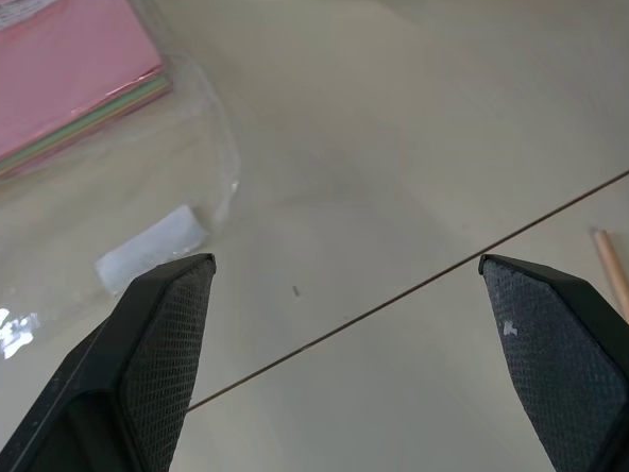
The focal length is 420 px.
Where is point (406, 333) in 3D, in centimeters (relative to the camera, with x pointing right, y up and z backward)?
(3.7, -3.9, -16.8)

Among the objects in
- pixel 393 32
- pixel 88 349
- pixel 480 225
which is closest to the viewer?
pixel 88 349

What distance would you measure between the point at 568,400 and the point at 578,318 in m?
0.014

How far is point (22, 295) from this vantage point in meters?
0.196

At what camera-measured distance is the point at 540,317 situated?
7.8cm

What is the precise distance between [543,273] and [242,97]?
0.185 metres

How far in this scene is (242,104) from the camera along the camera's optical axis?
22.3cm

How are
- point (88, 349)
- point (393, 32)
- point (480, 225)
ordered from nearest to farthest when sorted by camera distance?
1. point (88, 349)
2. point (480, 225)
3. point (393, 32)

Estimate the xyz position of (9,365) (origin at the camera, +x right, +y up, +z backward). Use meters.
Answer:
(-0.136, -0.058, -0.184)

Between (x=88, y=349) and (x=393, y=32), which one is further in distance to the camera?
(x=393, y=32)

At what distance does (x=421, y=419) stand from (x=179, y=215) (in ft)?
0.455

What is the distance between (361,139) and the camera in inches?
8.15

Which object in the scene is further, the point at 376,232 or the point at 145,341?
the point at 376,232

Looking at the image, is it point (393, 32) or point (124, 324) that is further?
point (393, 32)

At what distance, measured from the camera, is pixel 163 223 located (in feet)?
0.662

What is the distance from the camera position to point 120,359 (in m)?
0.060

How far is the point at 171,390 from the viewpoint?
7.4 centimetres

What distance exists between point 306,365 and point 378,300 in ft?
0.130

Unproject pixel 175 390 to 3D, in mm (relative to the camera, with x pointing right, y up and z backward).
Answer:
(-25, -28, -77)

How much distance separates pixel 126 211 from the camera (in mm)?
207

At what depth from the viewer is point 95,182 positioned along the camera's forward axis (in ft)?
0.711

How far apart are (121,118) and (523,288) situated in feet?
0.724
